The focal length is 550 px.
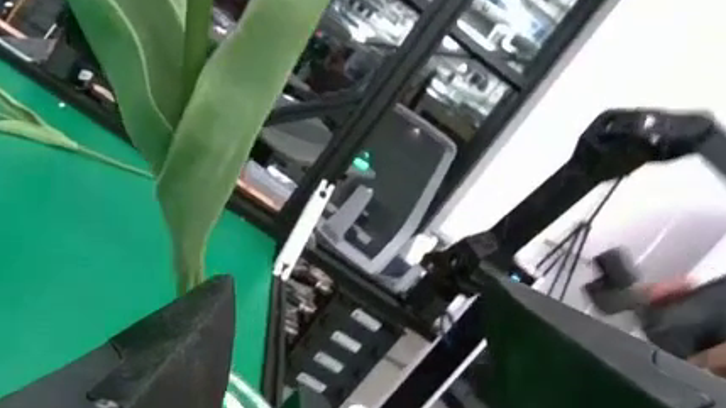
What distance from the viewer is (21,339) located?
0.996 feet

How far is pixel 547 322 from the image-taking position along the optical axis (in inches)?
3.38

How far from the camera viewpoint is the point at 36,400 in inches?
2.27

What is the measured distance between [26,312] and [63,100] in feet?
1.44

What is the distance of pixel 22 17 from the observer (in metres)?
0.70

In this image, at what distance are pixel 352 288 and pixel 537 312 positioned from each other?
0.75 metres

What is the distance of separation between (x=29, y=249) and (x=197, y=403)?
0.37 meters

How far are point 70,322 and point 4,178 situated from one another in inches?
6.76

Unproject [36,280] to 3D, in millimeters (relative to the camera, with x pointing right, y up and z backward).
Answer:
(-228, -53, -358)

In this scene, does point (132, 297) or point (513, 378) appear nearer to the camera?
point (513, 378)

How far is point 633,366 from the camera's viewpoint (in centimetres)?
7.2

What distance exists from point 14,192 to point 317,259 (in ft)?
1.52

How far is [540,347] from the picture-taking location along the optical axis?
85 mm

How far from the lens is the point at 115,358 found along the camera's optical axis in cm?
6.9

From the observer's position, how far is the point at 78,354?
32.9 centimetres

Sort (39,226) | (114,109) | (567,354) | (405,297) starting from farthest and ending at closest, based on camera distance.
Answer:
(405,297)
(114,109)
(39,226)
(567,354)

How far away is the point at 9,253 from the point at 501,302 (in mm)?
381

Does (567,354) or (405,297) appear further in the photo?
(405,297)

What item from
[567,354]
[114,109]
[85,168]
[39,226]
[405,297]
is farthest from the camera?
[405,297]

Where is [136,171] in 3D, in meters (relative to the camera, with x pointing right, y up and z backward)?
(-0.275, 0.039, -0.638)

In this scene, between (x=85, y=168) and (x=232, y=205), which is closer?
(x=85, y=168)

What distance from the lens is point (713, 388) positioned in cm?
6.8

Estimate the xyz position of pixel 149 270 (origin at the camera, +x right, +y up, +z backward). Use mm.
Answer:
(-193, -60, -475)
